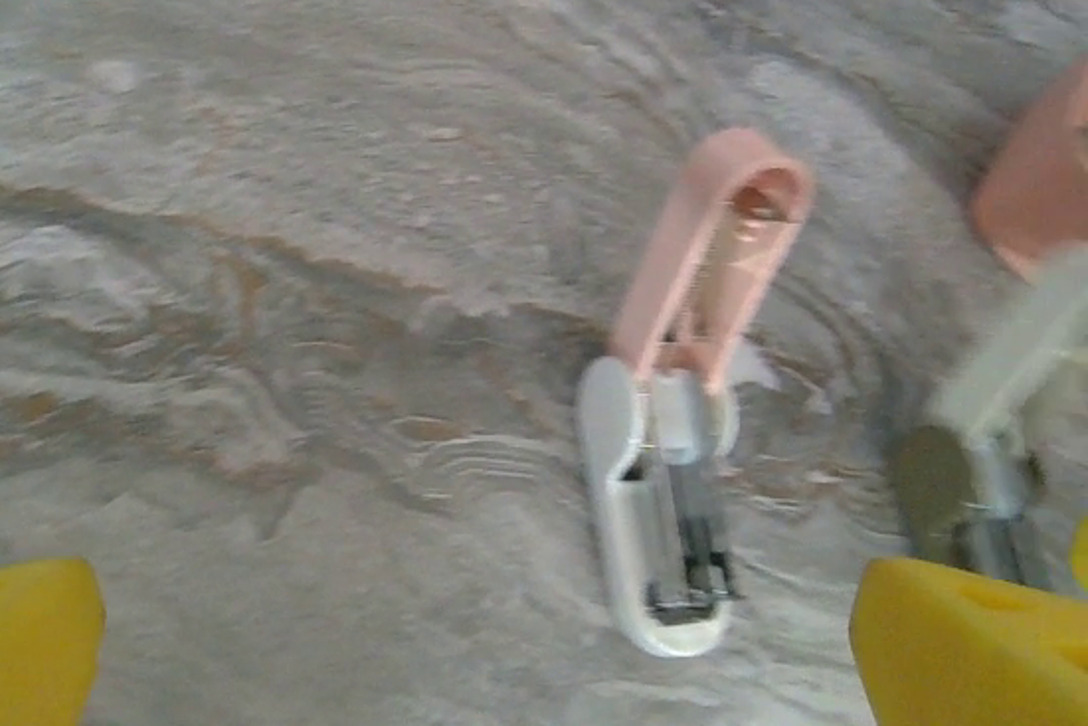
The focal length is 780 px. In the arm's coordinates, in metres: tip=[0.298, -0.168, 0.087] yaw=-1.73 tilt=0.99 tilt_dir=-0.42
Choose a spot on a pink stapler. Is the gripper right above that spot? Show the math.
Pink stapler: at (655, 400)
Where the gripper would land: (346, 654)
Offset right in the image ≈ 0.062 m
Offset up in the image ≈ 0.054 m
Image right, in the arm's axes = (cos(yaw), sin(yaw)) = (cos(-1.73), sin(-1.73)) = (-0.159, -0.987)
Image up, in the arm's axes = (-sin(yaw), cos(yaw)) = (0.987, -0.159)
Move = offset right · image right + offset up · image up = 0.062 · (-0.159, -0.987) + 0.054 · (0.987, -0.159) = (0.043, -0.070) m
New position = tip + move = (0.298, -0.168) + (0.043, -0.070) = (0.341, -0.238) m
Distance to move = √(0.043² + (-0.070)²) = 0.082 m
Lined up (within 0.02 m)? 0.082 ≥ 0.02, so no
